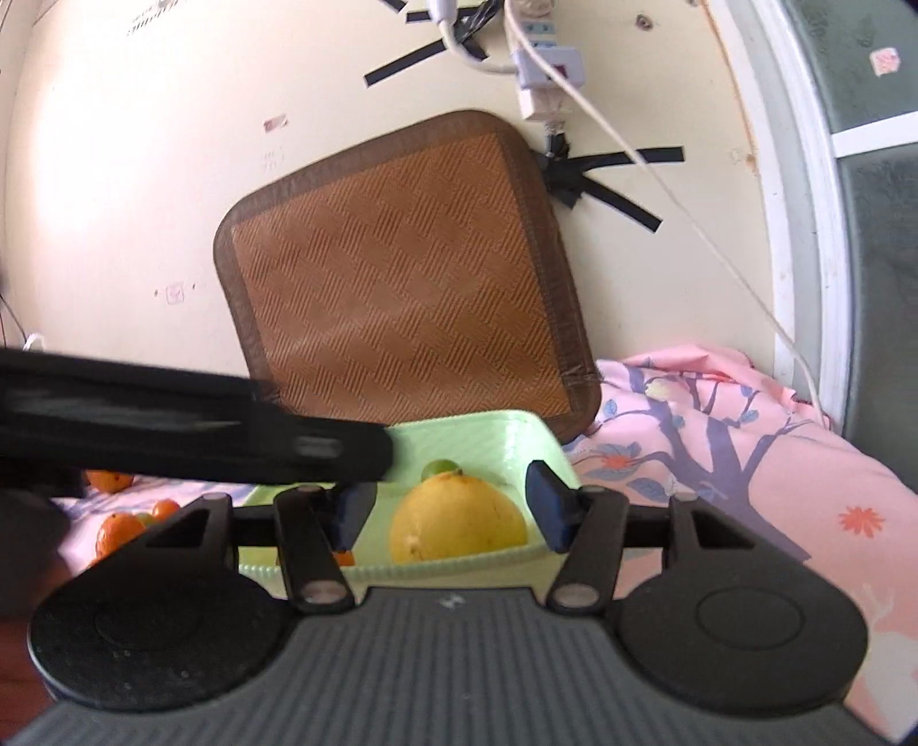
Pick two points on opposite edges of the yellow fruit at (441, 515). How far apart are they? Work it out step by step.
Actual size: about 5.6 cm
Endpoints: (392, 523), (515, 505)
Apparent size = sqrt((515 - 392)^2 + (523 - 505)^2) = 124 px
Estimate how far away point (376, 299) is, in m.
0.442
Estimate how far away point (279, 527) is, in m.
0.076
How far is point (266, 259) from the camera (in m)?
0.451
